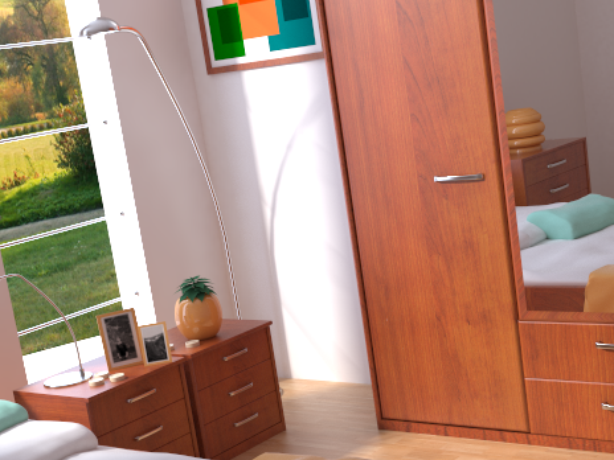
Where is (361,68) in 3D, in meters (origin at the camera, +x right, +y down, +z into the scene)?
(0.18, -0.54, 3.95)

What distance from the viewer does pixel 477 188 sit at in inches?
148

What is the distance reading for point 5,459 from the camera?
3285 millimetres

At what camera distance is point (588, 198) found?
3532mm

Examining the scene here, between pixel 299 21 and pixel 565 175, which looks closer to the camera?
pixel 565 175

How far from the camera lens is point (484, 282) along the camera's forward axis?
382 centimetres

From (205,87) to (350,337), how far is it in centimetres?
122

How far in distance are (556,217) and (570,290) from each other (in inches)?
9.1

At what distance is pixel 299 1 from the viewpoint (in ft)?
15.1

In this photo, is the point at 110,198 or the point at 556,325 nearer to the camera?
the point at 556,325

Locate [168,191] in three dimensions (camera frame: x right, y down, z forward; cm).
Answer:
(-58, -16, 491)

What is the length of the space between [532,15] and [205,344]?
5.13 ft

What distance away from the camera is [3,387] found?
13.9 ft

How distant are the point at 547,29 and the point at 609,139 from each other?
373 millimetres

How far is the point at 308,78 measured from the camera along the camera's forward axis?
15.3ft

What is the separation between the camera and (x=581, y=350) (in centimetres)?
366

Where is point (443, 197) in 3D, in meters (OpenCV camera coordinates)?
(0.45, -0.10, 3.85)

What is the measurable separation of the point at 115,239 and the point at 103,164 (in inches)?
12.4

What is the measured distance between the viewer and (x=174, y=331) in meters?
4.38

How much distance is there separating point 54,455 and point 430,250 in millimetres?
1402

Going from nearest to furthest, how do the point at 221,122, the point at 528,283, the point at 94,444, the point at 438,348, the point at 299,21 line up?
the point at 94,444, the point at 528,283, the point at 438,348, the point at 299,21, the point at 221,122

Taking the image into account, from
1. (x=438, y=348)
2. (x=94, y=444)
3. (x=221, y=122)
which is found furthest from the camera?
(x=221, y=122)

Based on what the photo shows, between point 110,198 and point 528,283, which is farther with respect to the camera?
point 110,198
